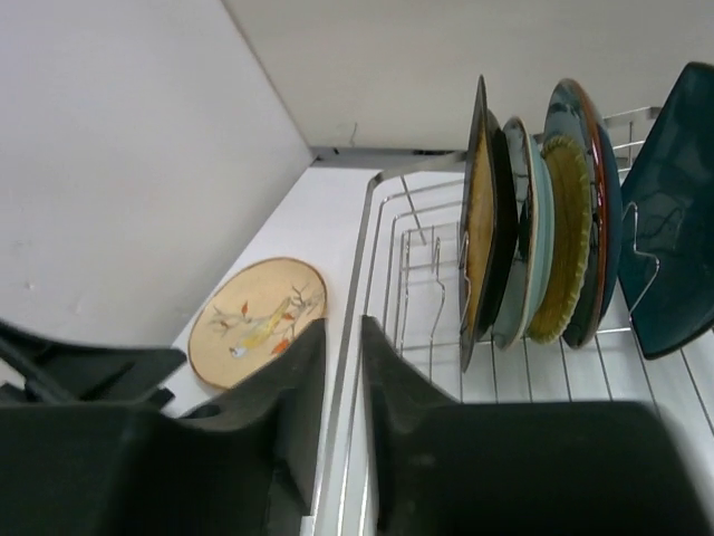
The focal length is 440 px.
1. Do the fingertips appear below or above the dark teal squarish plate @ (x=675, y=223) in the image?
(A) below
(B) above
(A)
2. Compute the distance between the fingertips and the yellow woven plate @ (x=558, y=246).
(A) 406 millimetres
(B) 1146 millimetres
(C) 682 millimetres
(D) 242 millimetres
(D)
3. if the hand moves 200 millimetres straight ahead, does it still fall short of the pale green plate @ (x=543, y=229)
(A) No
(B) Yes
(A)
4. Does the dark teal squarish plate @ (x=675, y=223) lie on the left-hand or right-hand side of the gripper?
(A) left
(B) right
(B)
